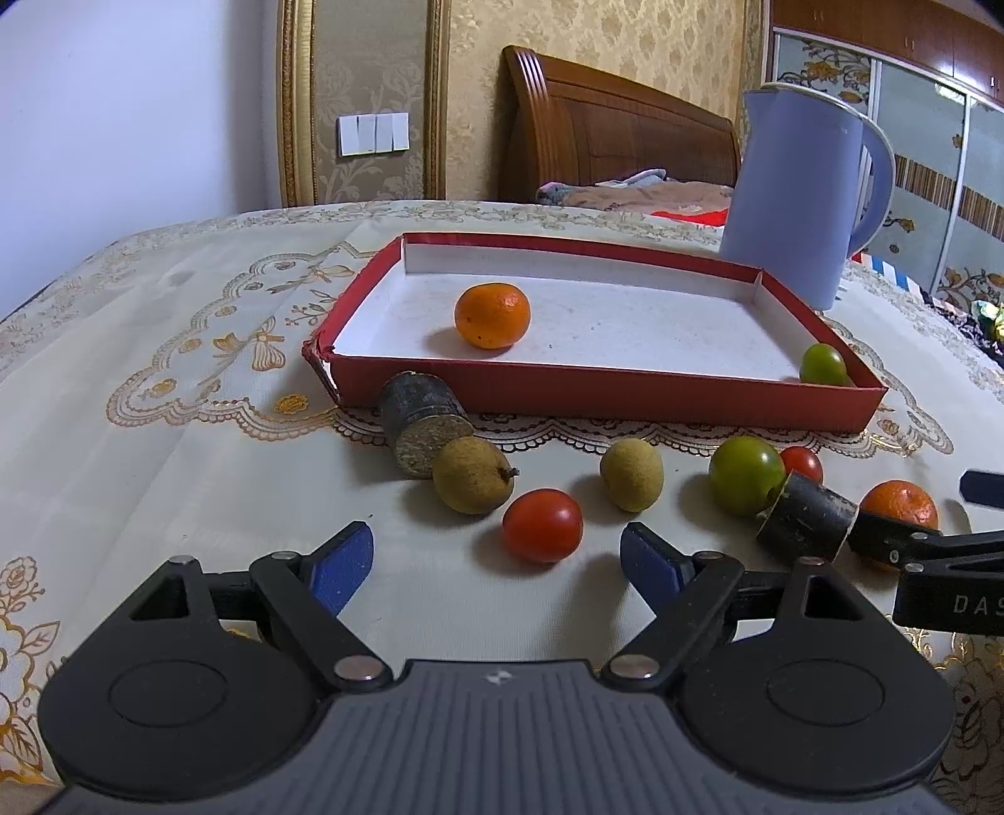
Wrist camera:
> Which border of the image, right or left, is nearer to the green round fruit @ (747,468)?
right
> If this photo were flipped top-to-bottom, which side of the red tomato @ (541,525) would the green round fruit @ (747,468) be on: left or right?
right
